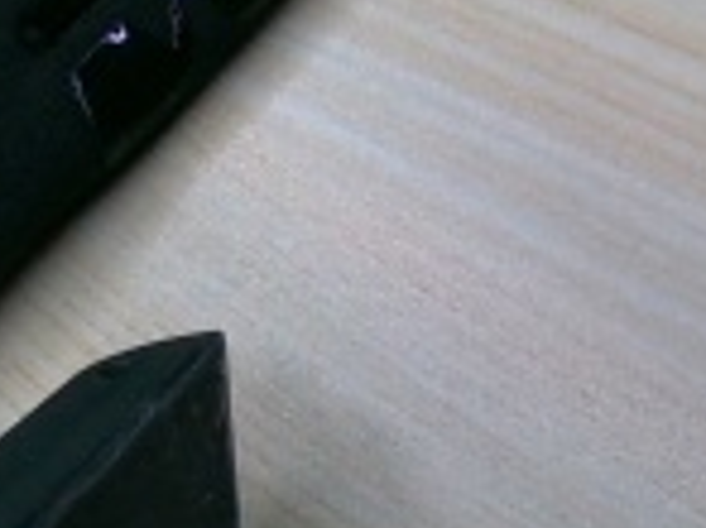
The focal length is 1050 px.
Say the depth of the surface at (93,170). 129 mm
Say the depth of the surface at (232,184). 128 mm
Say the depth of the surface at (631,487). 102 mm
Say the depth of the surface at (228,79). 137 mm
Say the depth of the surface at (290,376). 114 mm
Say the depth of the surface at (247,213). 126 mm
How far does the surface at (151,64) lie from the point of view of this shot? 132 mm
